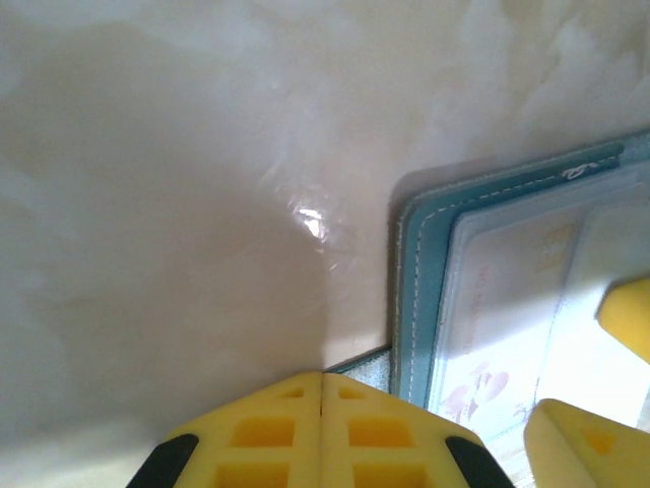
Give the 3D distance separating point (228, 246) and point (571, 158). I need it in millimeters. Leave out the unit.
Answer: 75
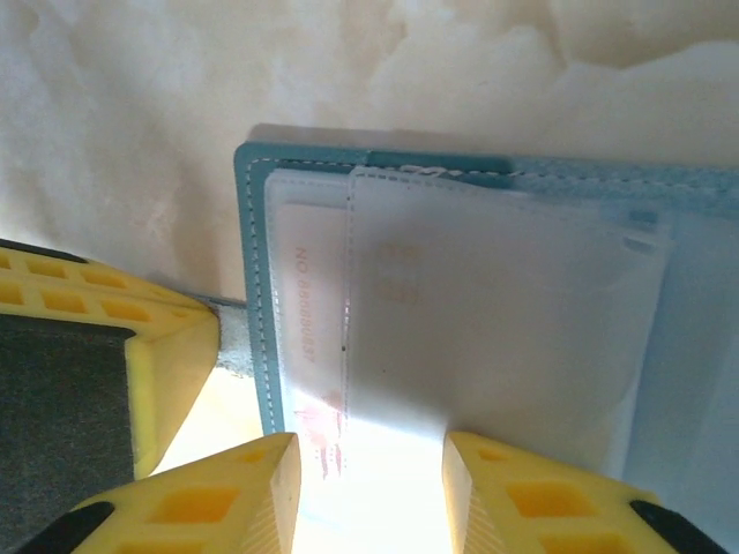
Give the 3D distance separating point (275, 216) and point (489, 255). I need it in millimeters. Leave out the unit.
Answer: 44
